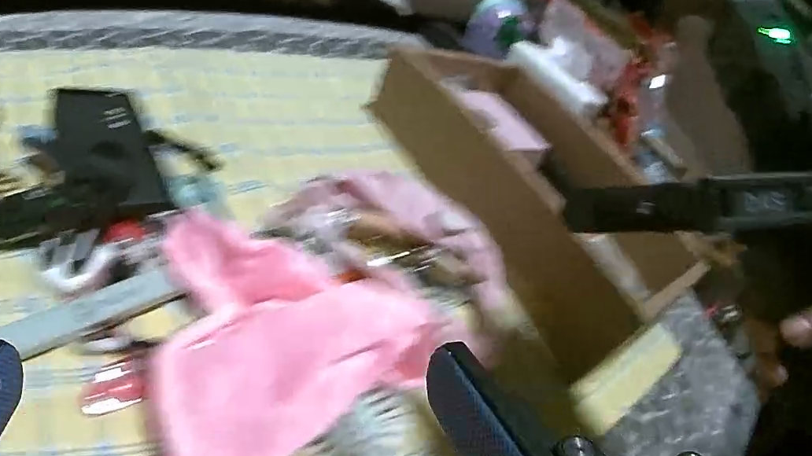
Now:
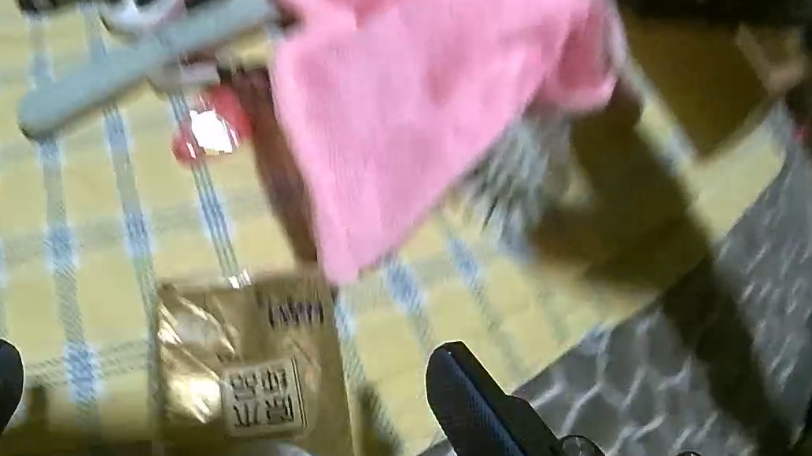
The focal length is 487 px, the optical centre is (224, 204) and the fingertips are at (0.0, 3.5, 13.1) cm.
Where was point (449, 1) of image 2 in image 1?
[299, 326]
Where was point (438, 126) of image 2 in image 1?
[279, 419]
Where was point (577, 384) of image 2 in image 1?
out of view
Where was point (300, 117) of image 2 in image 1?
[172, 402]
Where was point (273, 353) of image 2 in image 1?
out of view
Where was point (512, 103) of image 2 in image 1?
[339, 405]
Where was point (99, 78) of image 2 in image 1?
[28, 334]
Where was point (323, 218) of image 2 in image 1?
out of view
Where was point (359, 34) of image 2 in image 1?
[228, 343]
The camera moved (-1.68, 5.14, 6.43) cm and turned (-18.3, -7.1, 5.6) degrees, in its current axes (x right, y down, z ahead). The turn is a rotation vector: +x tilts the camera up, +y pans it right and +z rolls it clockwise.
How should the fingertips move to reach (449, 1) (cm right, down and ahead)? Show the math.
In image 1: (299, 326)
Lens distortion: too large to triangulate
Depth: about 14.5 cm
Right of the camera: about 7.8 cm
Down from the camera: about -7.0 cm
Offset = (right, down, depth) - fingertips = (7.8, -7.0, 14.5) - (0.0, 3.5, 13.1) = (7.8, -10.5, 1.4) cm
Between the fingers? no
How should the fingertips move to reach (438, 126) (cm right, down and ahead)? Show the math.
In image 1: (279, 419)
Lens distortion: too large to triangulate
Depth: about 14.8 cm
Right of the camera: about 7.1 cm
Down from the camera: about -2.6 cm
Offset = (right, down, depth) - fingertips = (7.1, -2.6, 14.8) - (0.0, 3.5, 13.1) = (7.1, -6.1, 1.7) cm
Between the fingers? no
